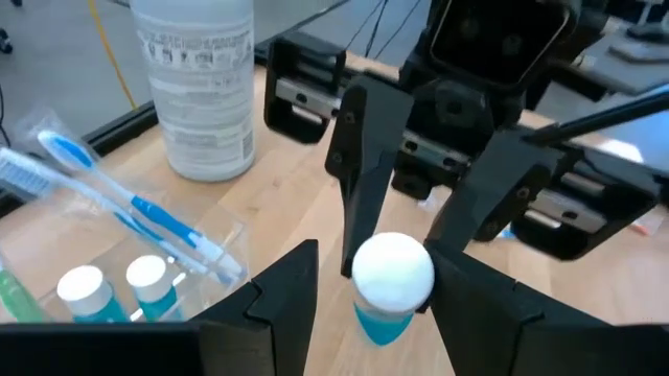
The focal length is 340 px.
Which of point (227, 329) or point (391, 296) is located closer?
point (227, 329)

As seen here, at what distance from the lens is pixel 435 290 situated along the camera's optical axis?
0.308ft

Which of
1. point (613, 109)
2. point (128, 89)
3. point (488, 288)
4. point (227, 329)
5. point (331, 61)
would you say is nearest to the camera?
point (227, 329)

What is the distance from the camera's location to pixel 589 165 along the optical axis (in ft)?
0.470

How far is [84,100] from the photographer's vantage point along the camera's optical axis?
1.871 m

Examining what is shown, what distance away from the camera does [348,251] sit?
0.114 meters

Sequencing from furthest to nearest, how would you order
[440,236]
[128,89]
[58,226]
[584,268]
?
[128,89] → [584,268] → [58,226] → [440,236]

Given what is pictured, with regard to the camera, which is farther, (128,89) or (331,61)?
(128,89)

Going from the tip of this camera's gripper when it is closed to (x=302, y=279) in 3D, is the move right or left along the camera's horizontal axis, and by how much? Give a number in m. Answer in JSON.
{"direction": "left", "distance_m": 0.018}

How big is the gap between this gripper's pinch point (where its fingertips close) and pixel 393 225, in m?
0.295

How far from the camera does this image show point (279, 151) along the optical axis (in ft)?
1.517

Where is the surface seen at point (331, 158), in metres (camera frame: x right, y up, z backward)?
(-0.003, 0.016, -0.168)

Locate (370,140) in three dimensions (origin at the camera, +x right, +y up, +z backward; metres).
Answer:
(0.013, 0.020, -0.134)

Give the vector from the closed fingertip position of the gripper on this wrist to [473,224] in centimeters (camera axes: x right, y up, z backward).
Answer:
(3.9, 0.7, -1.4)

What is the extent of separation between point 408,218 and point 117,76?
2343mm

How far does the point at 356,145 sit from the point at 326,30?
132.50 inches

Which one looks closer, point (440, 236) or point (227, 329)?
point (227, 329)

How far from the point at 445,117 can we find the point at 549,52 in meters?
0.047

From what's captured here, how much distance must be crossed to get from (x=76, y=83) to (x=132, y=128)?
2.083m

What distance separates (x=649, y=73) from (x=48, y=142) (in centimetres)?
104.1

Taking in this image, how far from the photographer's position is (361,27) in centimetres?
336.9

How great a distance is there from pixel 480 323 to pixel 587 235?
0.126 m

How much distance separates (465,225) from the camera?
0.123 metres

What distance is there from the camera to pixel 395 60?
113.52 inches

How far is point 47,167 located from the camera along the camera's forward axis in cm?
19.7

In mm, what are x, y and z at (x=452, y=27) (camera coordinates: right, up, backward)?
(50, 71, -146)

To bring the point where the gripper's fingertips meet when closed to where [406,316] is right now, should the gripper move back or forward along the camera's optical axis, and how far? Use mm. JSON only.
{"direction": "back", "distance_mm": 17}
